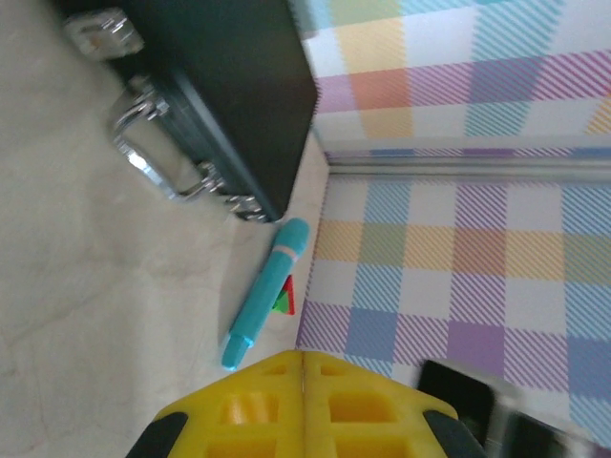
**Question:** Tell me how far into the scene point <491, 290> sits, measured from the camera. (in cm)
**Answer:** 65.3 centimetres

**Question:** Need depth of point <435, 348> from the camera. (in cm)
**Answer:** 64.8 centimetres

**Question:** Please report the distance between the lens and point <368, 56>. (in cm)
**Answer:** 53.5 centimetres

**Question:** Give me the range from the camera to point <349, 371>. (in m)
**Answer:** 0.078 metres

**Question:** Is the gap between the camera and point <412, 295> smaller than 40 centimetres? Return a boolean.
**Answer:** false

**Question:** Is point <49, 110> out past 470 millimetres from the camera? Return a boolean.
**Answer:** false

